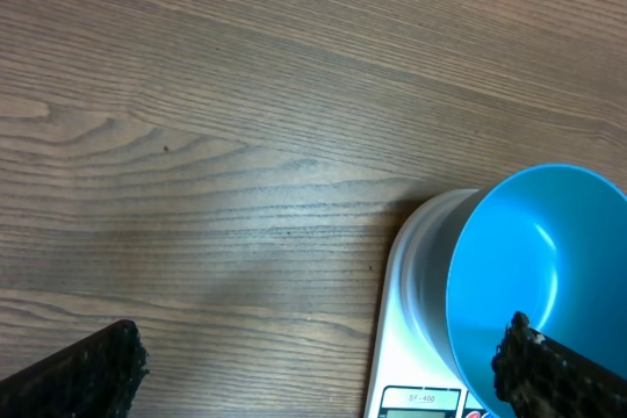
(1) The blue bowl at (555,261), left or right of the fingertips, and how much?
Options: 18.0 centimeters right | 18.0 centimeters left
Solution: 18.0 centimeters right
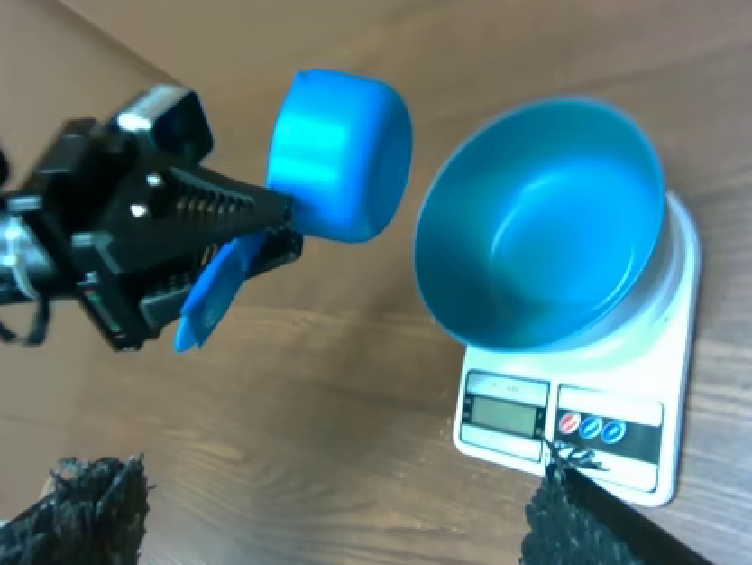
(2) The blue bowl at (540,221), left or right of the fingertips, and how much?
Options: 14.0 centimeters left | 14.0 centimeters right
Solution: 14.0 centimeters right
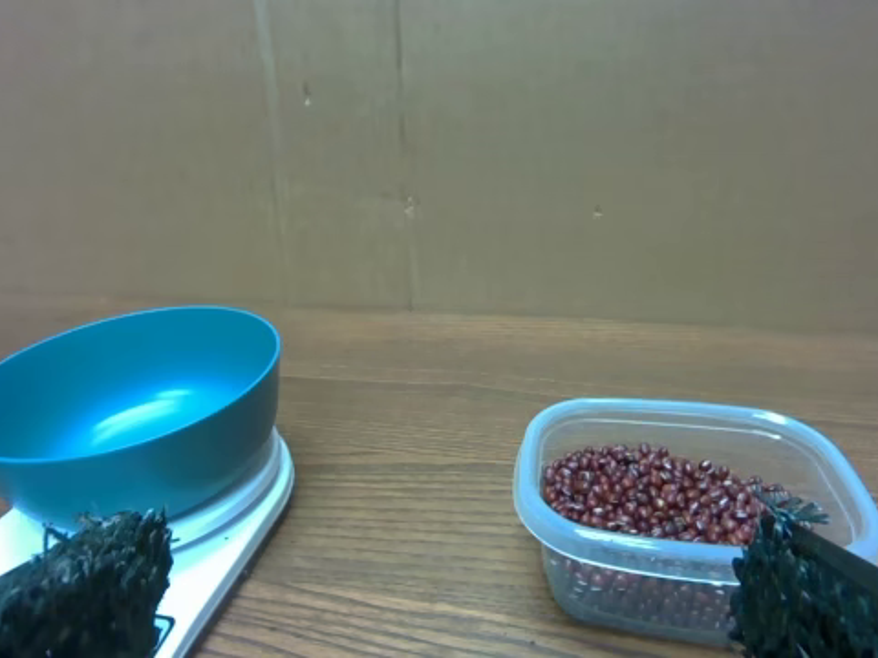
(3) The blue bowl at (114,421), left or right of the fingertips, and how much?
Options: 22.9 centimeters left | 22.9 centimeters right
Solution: 22.9 centimeters left
